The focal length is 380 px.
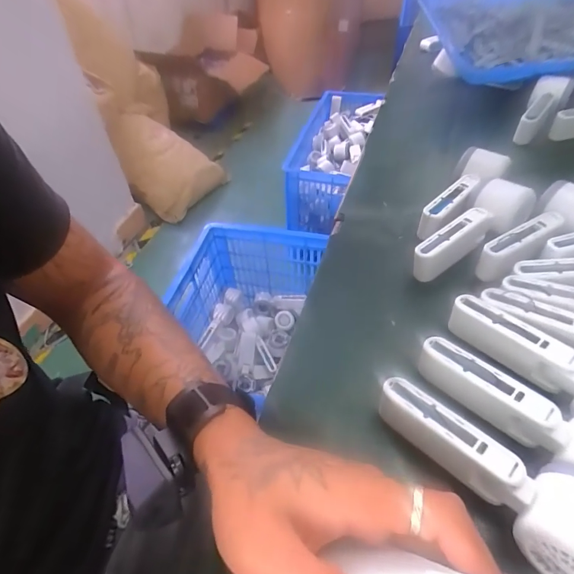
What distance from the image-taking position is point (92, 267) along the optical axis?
333mm

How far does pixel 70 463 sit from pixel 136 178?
4.584ft

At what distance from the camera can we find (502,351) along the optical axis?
1.106ft

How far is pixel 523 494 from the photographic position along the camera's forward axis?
246 millimetres

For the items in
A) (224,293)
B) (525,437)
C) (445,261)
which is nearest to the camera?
(525,437)

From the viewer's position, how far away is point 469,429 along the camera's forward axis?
0.890 feet

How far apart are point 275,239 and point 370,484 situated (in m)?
0.820

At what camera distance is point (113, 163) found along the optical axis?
57.68 inches

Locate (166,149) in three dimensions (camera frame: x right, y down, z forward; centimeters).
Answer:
(-49.0, -55.6, 150.5)

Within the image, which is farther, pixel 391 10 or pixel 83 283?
pixel 391 10

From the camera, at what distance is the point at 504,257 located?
0.379 metres

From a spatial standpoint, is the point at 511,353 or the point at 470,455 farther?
the point at 511,353

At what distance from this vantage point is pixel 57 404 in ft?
1.224

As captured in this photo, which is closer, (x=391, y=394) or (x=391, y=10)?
(x=391, y=394)

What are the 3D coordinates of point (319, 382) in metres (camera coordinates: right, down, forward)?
(0.030, 0.091, 0.364)

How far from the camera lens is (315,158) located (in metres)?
1.265

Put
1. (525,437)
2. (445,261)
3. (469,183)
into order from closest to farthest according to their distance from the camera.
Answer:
(525,437)
(445,261)
(469,183)

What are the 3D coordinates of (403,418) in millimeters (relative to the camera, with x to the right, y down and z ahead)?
(90, 101, 297)

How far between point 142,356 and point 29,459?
15.7 cm

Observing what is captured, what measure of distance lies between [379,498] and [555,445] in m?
0.171

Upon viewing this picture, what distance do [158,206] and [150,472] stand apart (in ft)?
4.858

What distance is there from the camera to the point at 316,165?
122.9 centimetres

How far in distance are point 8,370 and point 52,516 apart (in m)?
0.161
